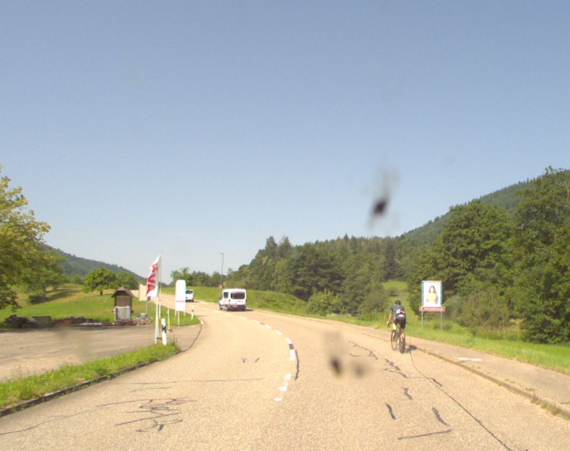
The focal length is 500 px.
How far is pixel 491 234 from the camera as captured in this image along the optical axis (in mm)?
70994

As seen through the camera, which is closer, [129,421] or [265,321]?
[129,421]

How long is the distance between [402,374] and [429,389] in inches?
75.1

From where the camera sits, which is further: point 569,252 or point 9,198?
point 569,252

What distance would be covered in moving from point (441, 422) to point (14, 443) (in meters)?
5.28

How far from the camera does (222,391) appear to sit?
9218mm

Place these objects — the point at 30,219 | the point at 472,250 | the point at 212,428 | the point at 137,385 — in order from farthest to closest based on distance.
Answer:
1. the point at 472,250
2. the point at 30,219
3. the point at 137,385
4. the point at 212,428

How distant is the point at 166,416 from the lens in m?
7.16

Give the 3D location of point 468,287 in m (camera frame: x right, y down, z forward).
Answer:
(25.87, 8.41, 66.67)

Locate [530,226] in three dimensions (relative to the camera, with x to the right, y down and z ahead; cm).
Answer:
(2507, -5, 4825)

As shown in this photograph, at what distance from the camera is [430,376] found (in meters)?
10.0

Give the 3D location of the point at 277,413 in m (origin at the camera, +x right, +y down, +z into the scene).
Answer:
(-0.10, 2.70, 7.02)

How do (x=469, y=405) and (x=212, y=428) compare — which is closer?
(x=212, y=428)

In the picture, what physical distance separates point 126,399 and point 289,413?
3467 mm

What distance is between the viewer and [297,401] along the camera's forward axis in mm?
7846

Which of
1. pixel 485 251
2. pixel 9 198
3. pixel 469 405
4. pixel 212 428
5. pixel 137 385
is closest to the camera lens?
pixel 212 428

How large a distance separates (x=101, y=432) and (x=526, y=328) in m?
46.2

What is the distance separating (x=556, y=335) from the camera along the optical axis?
44393 mm

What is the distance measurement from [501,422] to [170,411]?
4.87 meters

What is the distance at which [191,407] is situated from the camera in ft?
25.9

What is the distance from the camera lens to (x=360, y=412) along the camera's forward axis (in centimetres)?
688

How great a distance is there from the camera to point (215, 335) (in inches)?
1084

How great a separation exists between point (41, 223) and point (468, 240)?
57.3m
